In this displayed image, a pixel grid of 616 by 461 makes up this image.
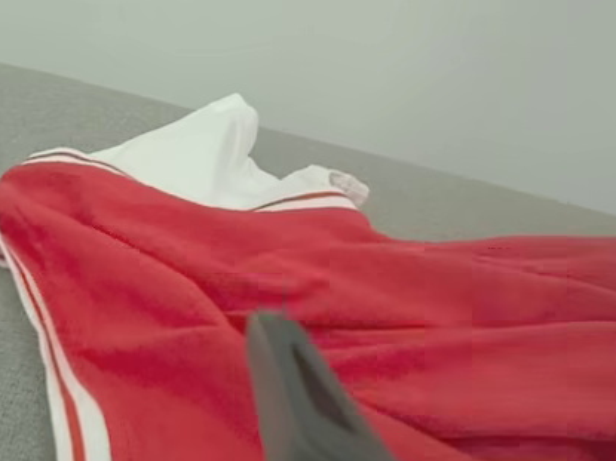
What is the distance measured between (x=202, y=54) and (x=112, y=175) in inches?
15.23

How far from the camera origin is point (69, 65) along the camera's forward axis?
25.87 inches

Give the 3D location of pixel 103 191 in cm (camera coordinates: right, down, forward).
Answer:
(-8.1, -1.7, 28.7)

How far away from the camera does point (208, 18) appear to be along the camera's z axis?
64.8 cm

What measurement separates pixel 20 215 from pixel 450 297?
0.519 feet

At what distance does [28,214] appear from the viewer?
10.52 inches

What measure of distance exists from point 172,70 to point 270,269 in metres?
0.446

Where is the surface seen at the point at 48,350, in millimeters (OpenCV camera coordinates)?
(-85, 40, 228)

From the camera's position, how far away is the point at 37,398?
0.220m

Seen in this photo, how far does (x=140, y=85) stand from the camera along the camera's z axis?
66.7 centimetres

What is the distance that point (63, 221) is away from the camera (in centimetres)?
26.3

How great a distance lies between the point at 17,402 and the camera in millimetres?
216

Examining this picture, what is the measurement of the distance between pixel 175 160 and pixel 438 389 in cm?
17.7

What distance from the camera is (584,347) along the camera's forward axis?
9.56 inches

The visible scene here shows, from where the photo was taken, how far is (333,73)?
26.48 inches

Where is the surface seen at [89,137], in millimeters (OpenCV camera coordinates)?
(-120, -55, 399)

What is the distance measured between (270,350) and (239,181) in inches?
10.30
